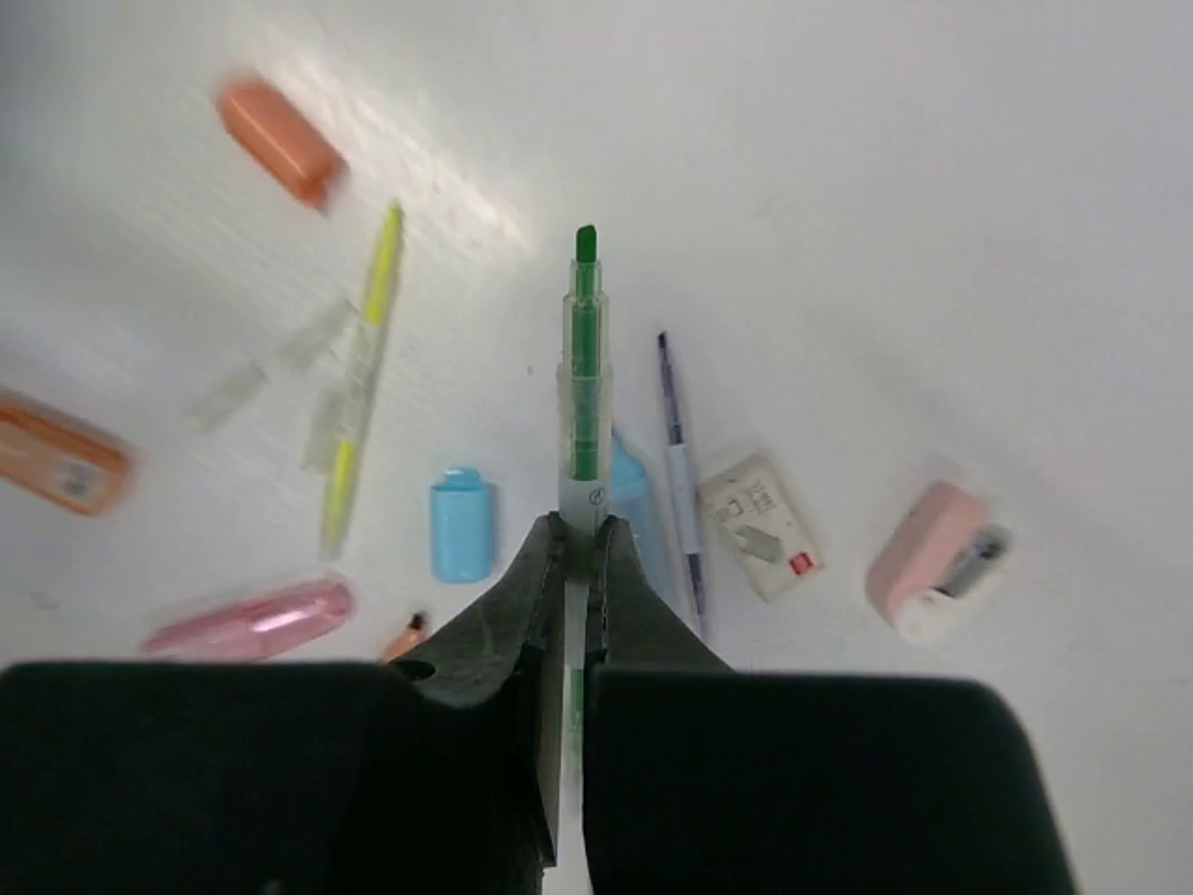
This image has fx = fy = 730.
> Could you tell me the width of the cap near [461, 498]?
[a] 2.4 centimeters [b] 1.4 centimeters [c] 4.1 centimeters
a
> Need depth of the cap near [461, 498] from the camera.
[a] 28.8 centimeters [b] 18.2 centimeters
a
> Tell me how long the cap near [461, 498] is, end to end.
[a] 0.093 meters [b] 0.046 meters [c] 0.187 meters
b
